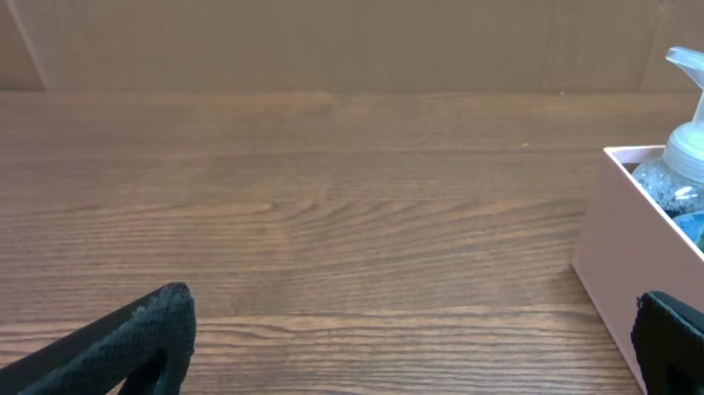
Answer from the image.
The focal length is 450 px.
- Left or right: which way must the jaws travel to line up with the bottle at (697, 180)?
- That's right.
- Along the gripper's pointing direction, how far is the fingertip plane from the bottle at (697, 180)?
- Looks like 14.3 cm.
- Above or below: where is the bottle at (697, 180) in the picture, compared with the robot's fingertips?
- In the picture, the bottle at (697, 180) is above the robot's fingertips.
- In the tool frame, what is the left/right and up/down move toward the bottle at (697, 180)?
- Go 15.5 cm to the right and 5.2 cm down.
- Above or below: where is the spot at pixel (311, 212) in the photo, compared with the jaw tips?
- The spot at pixel (311, 212) appears above the jaw tips in the photo.
